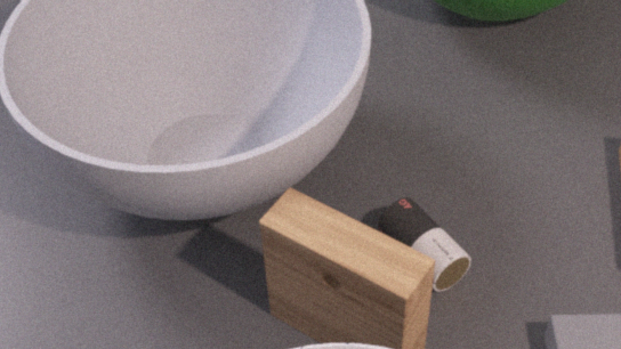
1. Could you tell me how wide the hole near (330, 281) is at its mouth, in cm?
1
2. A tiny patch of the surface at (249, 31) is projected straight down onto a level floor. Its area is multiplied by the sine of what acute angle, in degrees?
39
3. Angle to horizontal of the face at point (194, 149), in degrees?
0
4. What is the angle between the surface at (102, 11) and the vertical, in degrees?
20
